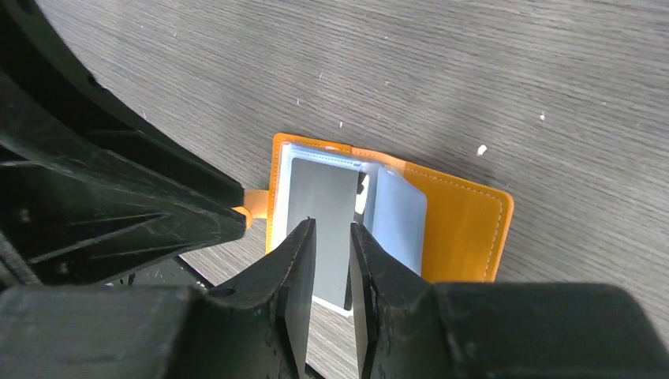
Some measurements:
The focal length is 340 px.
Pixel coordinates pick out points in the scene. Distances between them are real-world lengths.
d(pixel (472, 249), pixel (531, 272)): 3.0 centimeters
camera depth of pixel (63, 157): 10.6 centimeters
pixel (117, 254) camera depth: 14.6 centimeters
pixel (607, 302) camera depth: 3.3 centimeters
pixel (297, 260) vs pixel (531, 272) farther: Pixel (531, 272)
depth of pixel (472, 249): 16.8 centimeters
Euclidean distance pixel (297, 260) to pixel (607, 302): 8.0 centimeters
